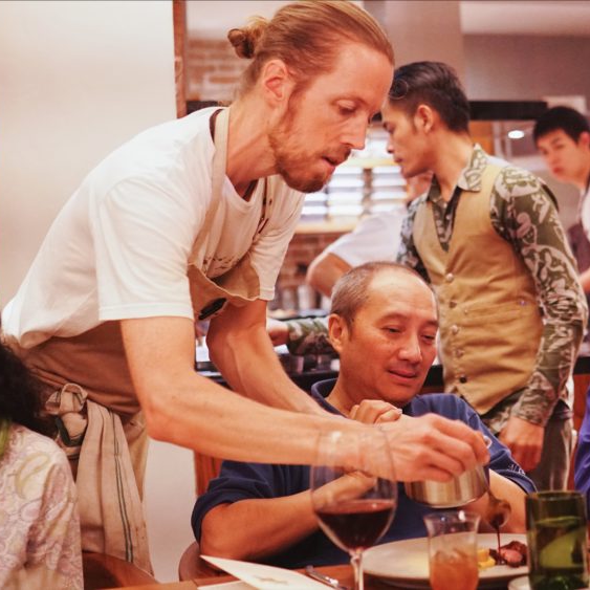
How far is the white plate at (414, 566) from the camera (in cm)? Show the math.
Endpoints: (366, 576), (525, 566)
Physical size ≈ 21.6 cm
Apparent size = sqrt((525 - 366)^2 + (576 - 566)^2) = 159 px
Focal length ≈ 1120 px
Distance = focal length * physical size / apparent size = 1120 * 21.6 / 159 = 152.2 cm
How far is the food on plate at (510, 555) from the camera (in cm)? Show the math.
Endpoints: (489, 554), (527, 554)
Physical size ≈ 5.1 cm
Apparent size = 527 - 489 = 38 px
Distance = focal length * physical size / apparent size = 1120 * 5.1 / 38 = 150.3 cm
